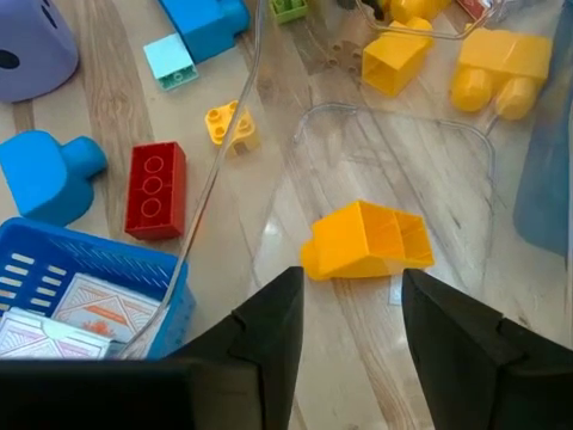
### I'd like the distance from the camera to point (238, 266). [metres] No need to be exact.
0.26 metres

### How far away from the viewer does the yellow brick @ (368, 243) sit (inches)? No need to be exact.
8 inches

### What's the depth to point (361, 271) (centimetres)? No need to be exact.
22 centimetres

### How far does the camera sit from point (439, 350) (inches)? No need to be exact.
3 inches

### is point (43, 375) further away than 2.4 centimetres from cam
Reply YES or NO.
YES

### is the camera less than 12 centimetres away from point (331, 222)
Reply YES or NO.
NO

